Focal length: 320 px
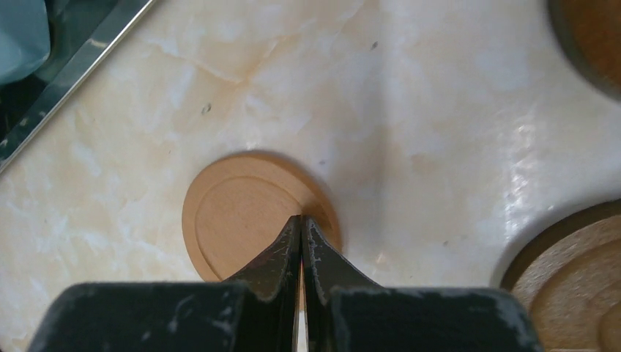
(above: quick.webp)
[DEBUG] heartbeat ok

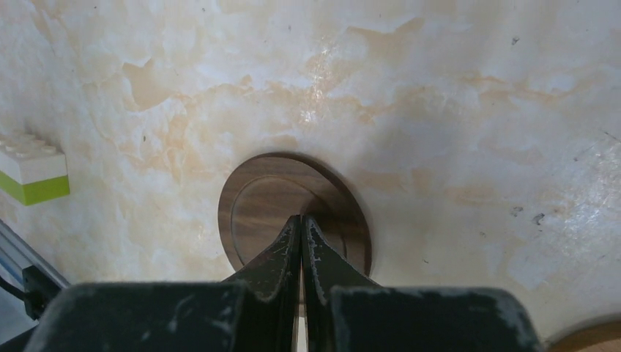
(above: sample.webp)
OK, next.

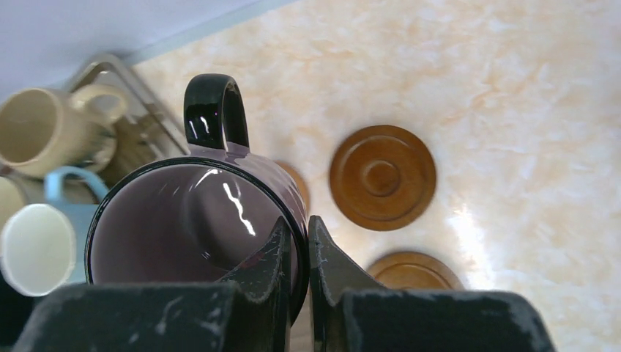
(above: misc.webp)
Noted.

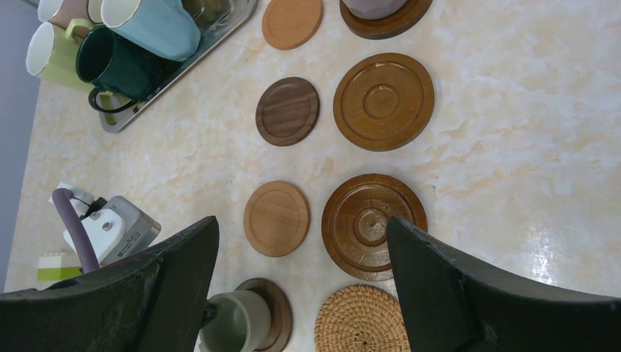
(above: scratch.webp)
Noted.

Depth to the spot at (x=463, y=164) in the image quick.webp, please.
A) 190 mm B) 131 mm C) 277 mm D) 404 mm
B
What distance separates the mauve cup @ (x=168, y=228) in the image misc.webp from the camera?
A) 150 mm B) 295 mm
A
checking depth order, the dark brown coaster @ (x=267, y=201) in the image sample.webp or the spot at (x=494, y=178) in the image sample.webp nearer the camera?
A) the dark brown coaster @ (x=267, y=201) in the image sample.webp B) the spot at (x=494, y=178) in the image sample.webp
B
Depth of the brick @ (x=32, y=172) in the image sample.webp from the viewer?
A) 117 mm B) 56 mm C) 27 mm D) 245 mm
D
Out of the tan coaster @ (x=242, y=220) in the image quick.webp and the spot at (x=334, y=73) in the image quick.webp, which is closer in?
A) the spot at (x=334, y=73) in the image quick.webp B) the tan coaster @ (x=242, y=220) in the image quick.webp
A
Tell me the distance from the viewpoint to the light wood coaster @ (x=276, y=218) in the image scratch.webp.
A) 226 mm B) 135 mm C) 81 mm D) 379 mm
D
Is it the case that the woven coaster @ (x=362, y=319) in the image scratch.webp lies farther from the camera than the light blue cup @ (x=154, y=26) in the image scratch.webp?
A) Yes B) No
B
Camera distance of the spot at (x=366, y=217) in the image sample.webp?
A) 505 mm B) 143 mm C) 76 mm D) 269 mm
B
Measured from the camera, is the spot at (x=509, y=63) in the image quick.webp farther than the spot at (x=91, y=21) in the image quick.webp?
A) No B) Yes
A
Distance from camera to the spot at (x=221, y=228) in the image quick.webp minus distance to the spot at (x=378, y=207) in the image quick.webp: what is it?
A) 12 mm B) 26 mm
B
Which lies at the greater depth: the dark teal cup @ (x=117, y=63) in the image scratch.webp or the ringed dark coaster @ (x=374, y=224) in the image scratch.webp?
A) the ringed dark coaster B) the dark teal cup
B
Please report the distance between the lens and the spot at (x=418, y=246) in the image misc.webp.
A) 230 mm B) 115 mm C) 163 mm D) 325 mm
D
